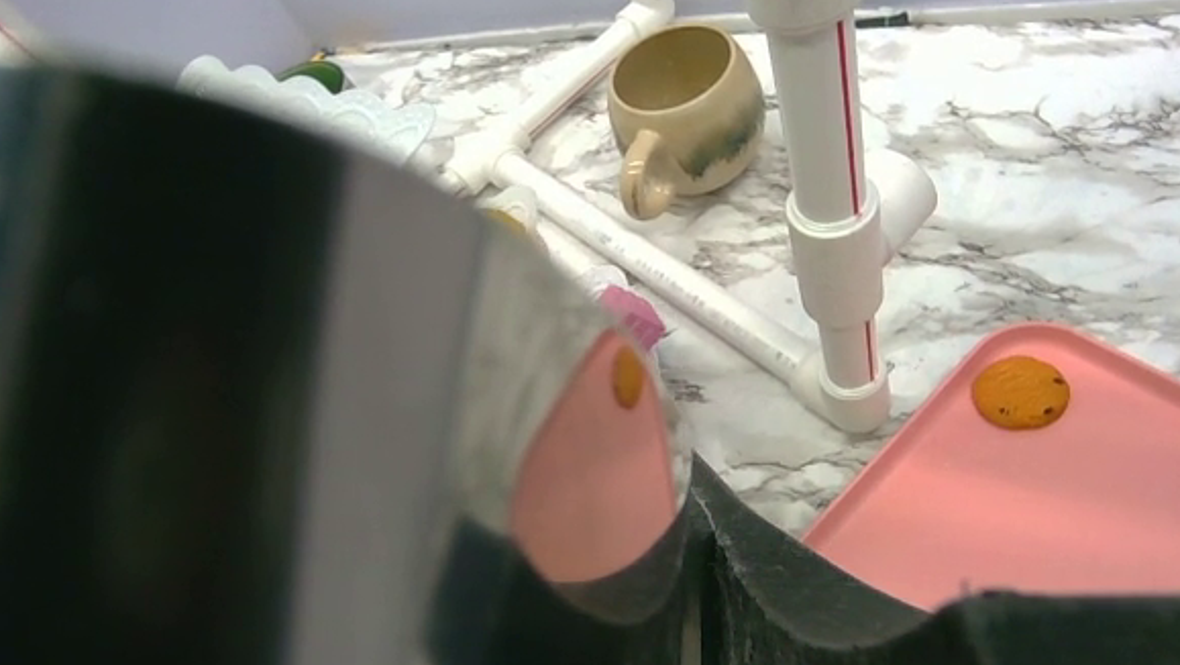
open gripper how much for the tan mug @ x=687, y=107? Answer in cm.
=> It's about 9.6 cm across.
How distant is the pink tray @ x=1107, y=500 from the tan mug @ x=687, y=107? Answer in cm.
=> That's roughly 30.7 cm.
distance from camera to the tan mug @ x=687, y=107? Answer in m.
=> It's 0.485 m away.
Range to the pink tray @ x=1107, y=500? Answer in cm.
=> It's 36.6 cm away.
